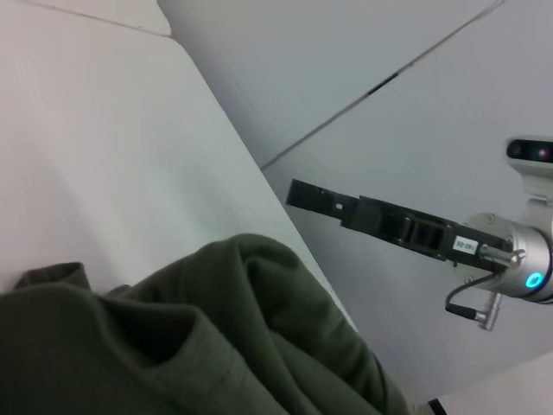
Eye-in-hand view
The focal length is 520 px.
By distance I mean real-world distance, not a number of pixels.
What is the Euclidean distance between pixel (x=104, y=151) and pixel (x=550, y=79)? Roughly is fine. Approximately 51 cm.
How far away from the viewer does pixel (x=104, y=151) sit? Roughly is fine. Pixel (x=104, y=151) sits about 45 cm away.
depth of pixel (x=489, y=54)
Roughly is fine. I'd estimate 63 cm.
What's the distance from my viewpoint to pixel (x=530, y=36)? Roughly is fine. The camera is 61 cm from pixel (x=530, y=36).
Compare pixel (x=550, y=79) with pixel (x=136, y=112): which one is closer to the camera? Pixel (x=136, y=112) is closer.
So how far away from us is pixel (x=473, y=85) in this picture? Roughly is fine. Somewhere near 65 cm.
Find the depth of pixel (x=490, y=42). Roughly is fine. Roughly 63 cm from the viewpoint.
